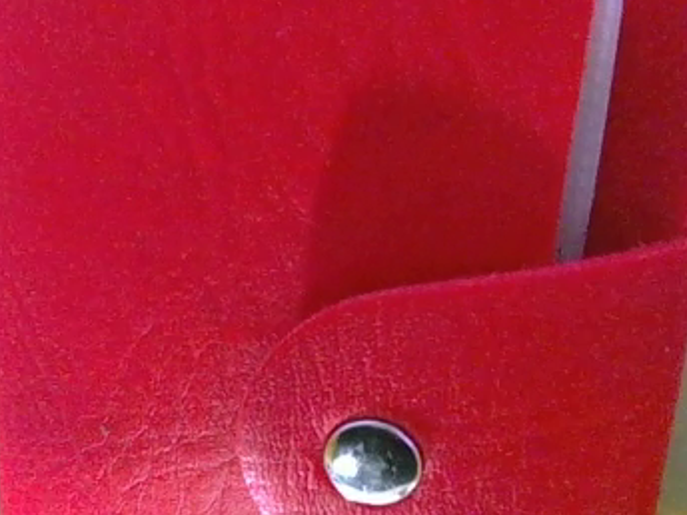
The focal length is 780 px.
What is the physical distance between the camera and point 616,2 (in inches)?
2.81

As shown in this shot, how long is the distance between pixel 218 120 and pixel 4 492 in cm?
5.6

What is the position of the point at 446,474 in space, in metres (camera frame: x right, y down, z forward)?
(0.010, 0.021, 0.077)

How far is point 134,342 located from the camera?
8.3 centimetres

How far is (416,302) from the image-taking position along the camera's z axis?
7.3 cm

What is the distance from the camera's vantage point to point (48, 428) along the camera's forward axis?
0.089 metres

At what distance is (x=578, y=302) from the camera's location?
0.071 meters

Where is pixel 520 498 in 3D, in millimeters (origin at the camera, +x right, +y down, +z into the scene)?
(16, 23, 76)

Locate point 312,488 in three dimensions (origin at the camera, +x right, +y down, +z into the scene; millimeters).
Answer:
(-3, 23, 80)

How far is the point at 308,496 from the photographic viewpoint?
8.0cm

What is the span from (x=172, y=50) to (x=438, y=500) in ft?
0.166

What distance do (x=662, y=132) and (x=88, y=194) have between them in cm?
5.6

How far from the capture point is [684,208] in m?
0.075

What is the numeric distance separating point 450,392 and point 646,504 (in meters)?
0.020

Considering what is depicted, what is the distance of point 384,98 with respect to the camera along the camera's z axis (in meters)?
0.071

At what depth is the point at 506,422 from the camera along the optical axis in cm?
7.5
